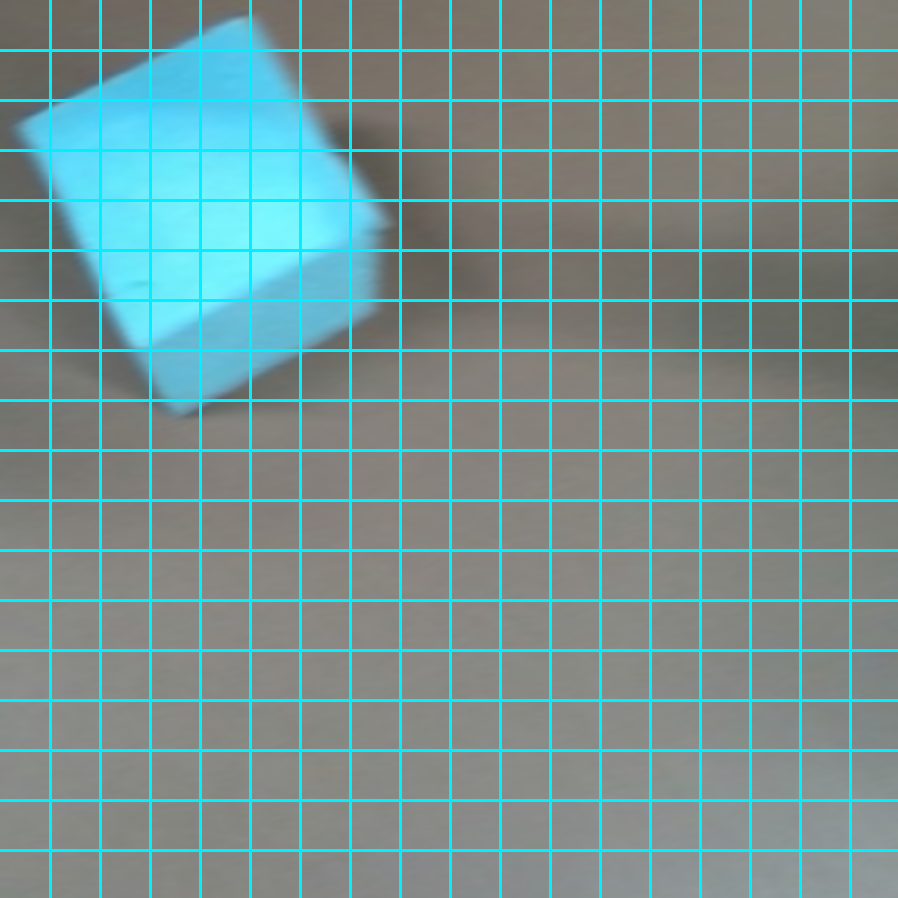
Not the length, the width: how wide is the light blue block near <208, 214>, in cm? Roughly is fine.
6
